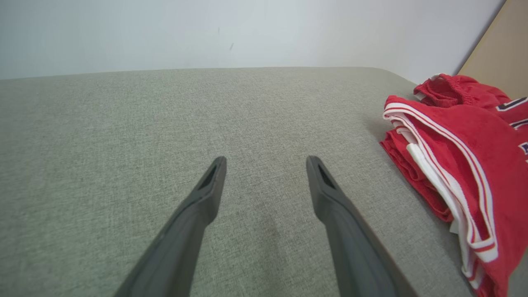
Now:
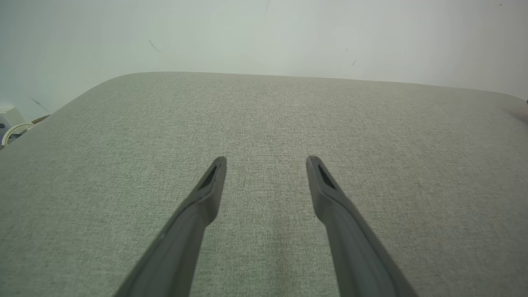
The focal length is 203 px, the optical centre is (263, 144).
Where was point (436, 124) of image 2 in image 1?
[302, 124]
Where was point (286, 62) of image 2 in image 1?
[143, 52]
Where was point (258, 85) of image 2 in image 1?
[64, 95]
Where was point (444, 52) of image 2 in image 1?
[316, 36]
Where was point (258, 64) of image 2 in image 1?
[102, 57]
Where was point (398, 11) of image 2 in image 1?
out of view
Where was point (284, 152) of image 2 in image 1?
[45, 237]
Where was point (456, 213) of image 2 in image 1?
[320, 265]
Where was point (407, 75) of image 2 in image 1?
[287, 61]
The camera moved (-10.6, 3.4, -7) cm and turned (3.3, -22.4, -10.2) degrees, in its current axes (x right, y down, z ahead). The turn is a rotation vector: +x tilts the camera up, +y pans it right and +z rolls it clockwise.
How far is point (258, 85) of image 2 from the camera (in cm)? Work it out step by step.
In image 1: (64, 95)
Lens distortion: too large to triangulate
Estimated depth ≈ 36.2 cm
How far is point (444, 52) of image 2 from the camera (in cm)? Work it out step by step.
In image 1: (316, 36)
Lens distortion: too large to triangulate
Estimated depth ≈ 57.9 cm
